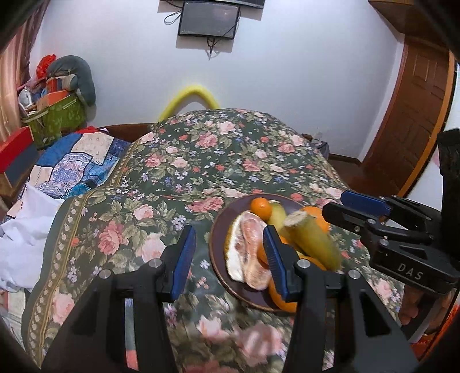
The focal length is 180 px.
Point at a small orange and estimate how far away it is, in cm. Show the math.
Position in the image: (261, 206)
Endpoints: (252, 200), (271, 214)
Span in pixels = √((271 - 252)² + (214 - 200)²) = 24 px
True span ≈ 3.3 cm
Distance = focal length · true span / span in pixels = 180 · 3.3 / 24 = 24.8 cm
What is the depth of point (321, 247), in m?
0.189
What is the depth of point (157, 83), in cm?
110.8
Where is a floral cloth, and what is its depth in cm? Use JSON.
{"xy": [197, 161], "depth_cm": 44.9}
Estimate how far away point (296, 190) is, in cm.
37.3
